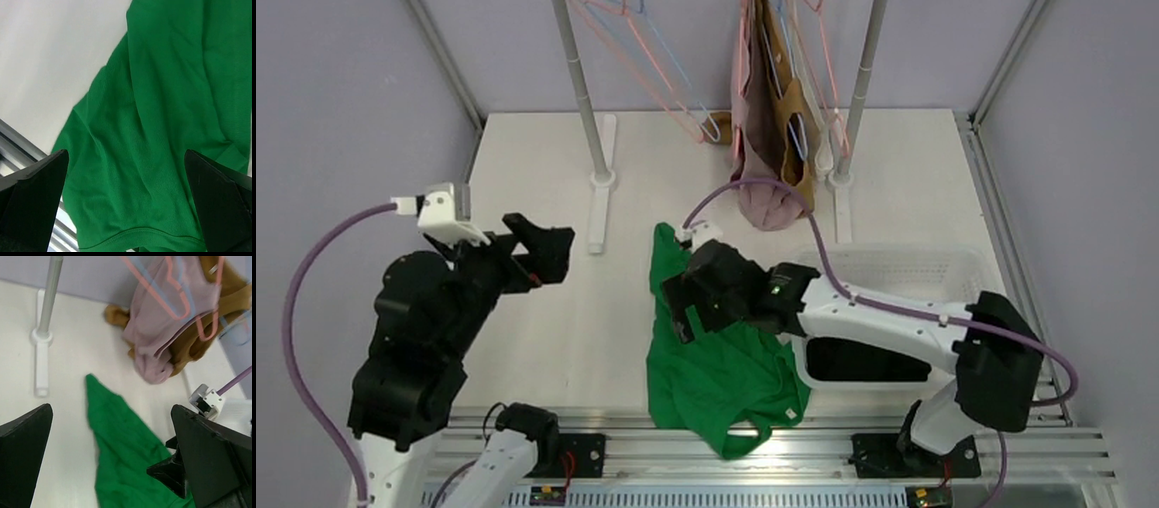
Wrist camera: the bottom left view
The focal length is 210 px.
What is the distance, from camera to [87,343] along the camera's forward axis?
646 millimetres

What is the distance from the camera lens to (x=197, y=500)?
0.357 feet

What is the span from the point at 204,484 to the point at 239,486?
30 mm

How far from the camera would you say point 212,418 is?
30.7 centimetres

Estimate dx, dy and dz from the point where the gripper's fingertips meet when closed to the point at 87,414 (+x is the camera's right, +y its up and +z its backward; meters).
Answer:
(-0.093, -0.065, -0.378)

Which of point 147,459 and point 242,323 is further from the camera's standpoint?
point 242,323

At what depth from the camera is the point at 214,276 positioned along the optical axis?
48.3 centimetres

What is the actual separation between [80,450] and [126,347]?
38.1 centimetres

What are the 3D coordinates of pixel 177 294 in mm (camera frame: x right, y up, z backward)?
(119, 204, -483)

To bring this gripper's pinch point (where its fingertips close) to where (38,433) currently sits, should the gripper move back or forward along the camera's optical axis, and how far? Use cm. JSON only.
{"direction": "back", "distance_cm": 3.0}

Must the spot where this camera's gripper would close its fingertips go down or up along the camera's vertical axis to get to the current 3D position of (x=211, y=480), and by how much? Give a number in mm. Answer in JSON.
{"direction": "down", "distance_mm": 23}

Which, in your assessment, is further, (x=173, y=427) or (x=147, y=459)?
(x=173, y=427)

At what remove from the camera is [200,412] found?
312mm

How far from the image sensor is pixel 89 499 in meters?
0.435

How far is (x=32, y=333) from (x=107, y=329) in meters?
0.254

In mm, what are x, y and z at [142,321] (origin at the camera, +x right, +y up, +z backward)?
(50, 186, -636)

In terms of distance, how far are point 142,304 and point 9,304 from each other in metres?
0.404

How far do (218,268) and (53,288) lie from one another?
37.3 centimetres

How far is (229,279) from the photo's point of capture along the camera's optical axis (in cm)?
45.5

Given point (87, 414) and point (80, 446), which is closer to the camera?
point (80, 446)

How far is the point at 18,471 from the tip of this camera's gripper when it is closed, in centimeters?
7.2

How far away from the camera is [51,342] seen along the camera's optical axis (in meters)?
0.573

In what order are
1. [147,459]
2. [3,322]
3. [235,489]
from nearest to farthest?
[235,489] → [147,459] → [3,322]

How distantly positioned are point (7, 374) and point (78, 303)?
0.362 meters

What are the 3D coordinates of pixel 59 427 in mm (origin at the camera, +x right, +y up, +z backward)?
(-159, -109, -482)

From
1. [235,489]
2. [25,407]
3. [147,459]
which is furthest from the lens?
[147,459]

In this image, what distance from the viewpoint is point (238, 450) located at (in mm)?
74
